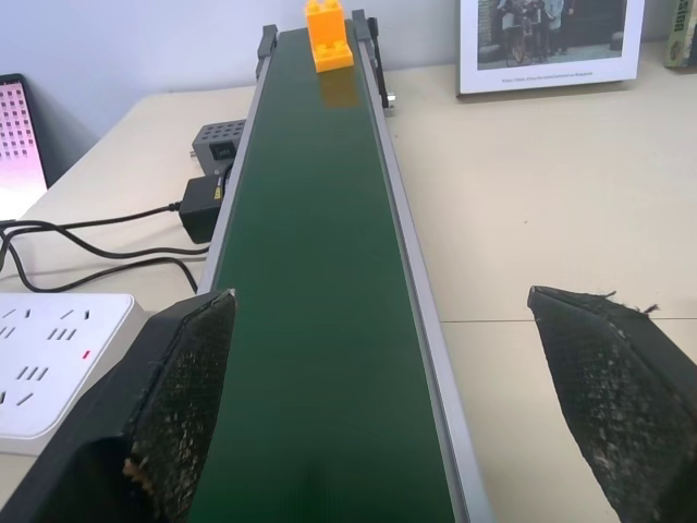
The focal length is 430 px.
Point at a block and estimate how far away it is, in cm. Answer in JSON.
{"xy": [327, 35], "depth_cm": 39.8}
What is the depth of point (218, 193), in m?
0.335
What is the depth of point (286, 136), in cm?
30.5
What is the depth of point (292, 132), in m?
0.310
